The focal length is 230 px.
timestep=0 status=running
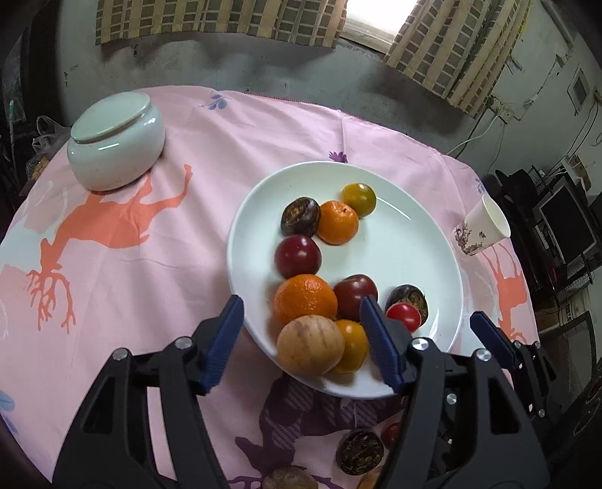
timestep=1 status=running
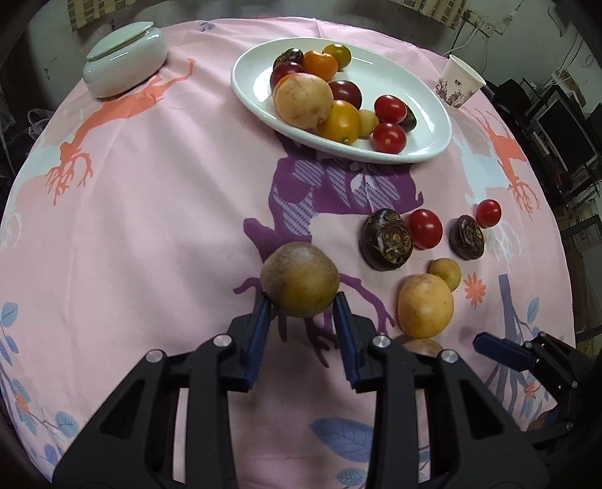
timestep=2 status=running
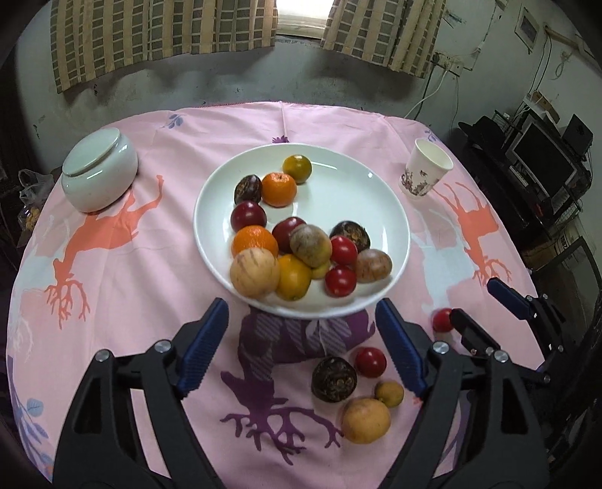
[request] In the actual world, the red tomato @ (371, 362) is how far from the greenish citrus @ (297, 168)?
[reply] approximately 24.4 centimeters
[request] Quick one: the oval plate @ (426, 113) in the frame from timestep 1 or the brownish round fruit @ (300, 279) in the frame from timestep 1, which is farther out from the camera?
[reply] the oval plate
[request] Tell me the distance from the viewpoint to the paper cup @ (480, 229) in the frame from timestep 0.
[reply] approximately 24.7 centimeters
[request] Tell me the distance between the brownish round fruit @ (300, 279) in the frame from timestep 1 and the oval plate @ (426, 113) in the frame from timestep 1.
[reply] approximately 27.2 centimeters
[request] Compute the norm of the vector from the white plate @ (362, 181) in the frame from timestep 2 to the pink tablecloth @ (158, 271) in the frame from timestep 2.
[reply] approximately 29.2 centimeters
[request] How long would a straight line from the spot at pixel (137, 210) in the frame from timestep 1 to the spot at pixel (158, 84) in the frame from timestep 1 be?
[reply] approximately 19.3 centimeters
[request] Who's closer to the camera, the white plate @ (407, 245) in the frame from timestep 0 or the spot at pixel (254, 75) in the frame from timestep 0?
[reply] the white plate @ (407, 245) in the frame from timestep 0
